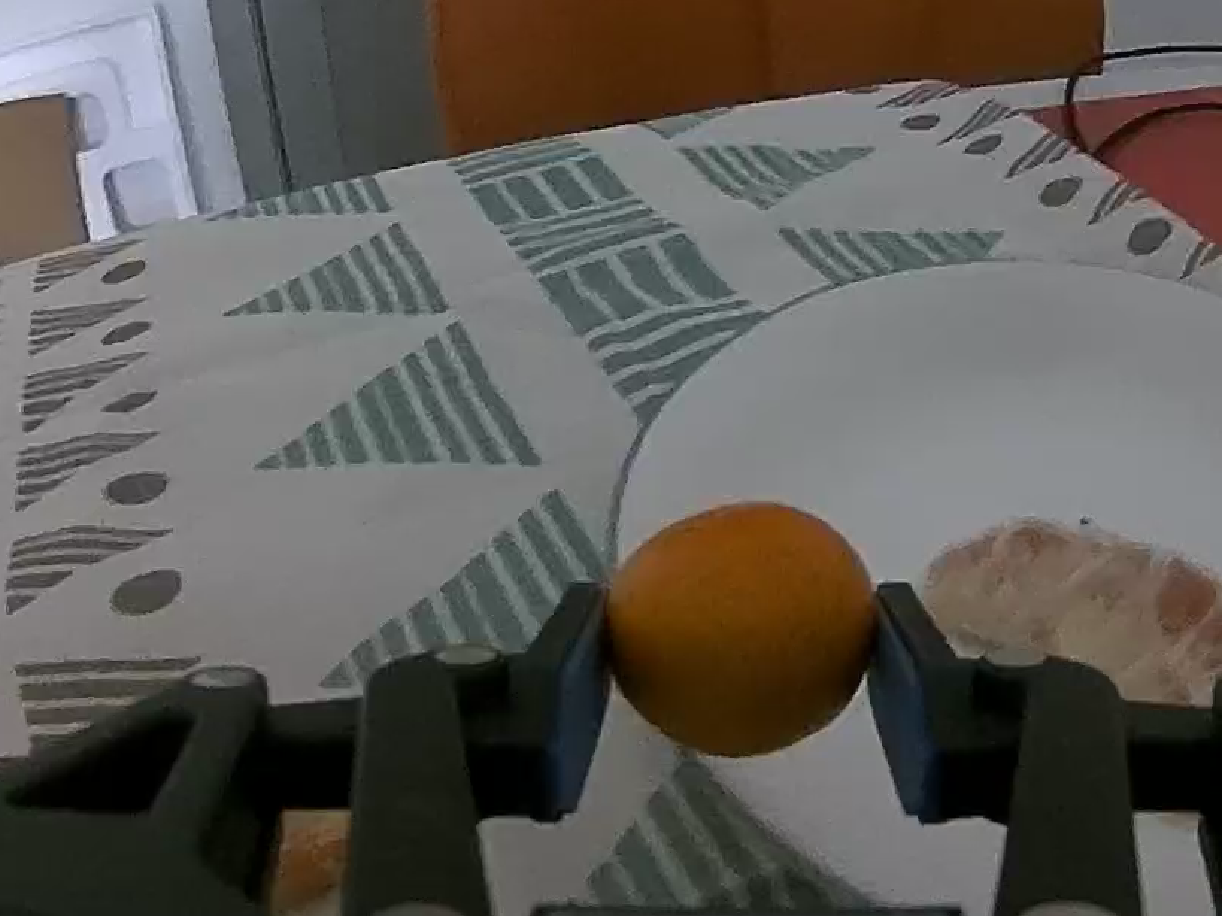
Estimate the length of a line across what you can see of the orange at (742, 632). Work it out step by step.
Actual span ≈ 3.3 cm
Opposite edges: (721, 505), (764, 754)
Apparent span = √((764 − 721)² + (754 − 505)²) = 253 px
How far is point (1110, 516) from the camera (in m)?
0.265
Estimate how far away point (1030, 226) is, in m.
0.391
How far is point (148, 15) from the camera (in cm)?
134.7
